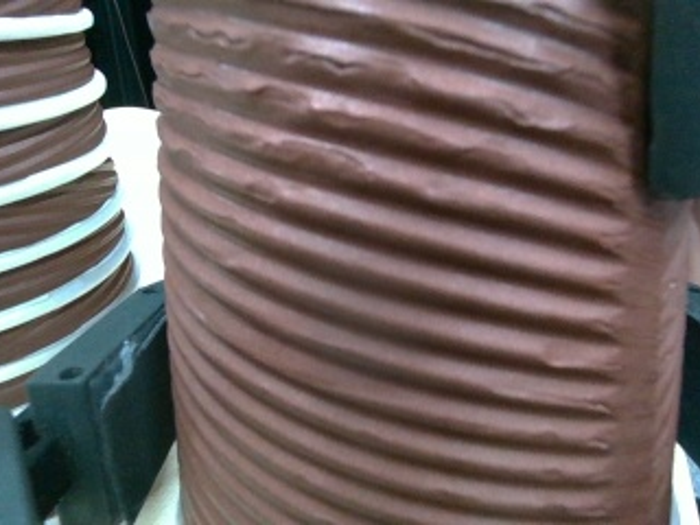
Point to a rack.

rack not visible

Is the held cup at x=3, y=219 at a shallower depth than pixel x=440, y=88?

no

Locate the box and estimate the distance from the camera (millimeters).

not in view

